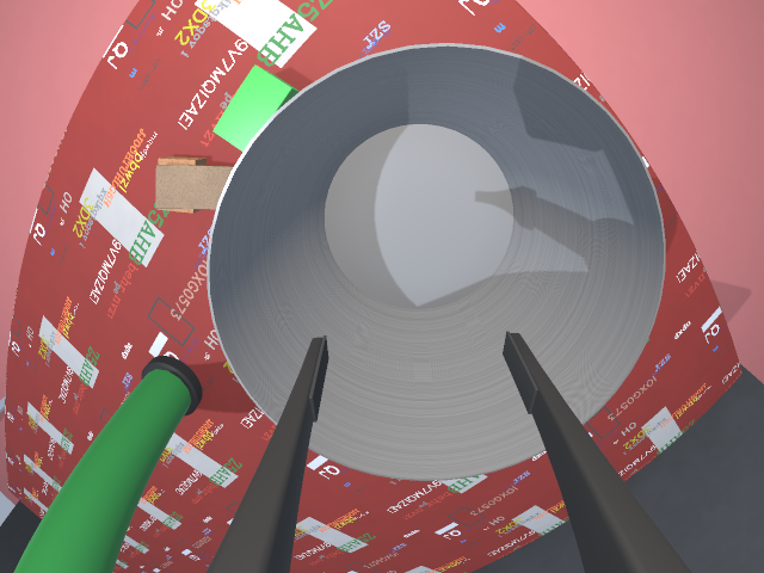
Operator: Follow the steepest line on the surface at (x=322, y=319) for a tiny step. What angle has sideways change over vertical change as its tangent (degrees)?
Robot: 8°.
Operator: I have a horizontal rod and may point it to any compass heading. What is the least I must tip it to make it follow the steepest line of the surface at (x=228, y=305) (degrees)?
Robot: 90°.
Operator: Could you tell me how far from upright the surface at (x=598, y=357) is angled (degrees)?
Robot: 1°.
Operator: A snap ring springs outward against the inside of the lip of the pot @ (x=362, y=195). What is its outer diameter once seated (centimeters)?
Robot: 24 cm.
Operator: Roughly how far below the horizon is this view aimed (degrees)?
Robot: 68°.
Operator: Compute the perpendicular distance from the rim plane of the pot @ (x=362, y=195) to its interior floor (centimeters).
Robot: 20 cm.
